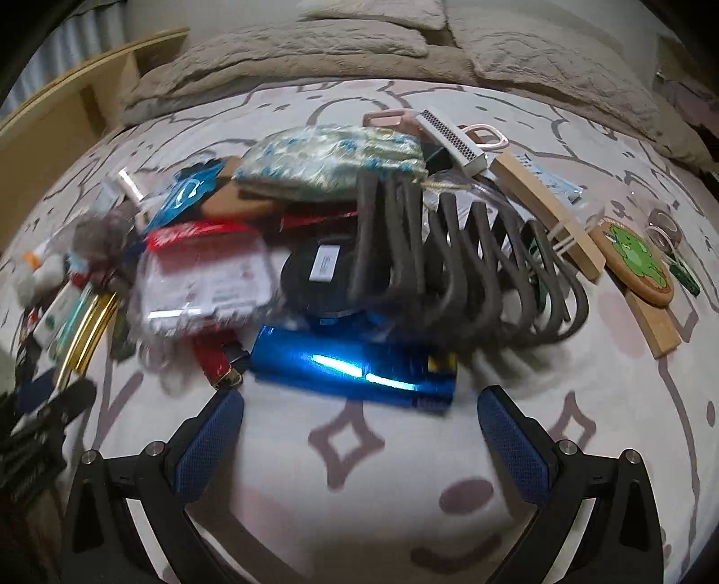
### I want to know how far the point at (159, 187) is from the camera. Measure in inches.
roughly 8.8 inches

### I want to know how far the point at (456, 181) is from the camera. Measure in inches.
roughly 6.4 inches

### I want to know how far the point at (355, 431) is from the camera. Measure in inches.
roughly 3.7 inches

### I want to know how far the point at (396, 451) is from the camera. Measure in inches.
roughly 3.5 inches

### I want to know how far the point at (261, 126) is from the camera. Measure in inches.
roughly 11.0 inches

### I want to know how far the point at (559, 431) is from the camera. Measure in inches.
roughly 3.3 inches

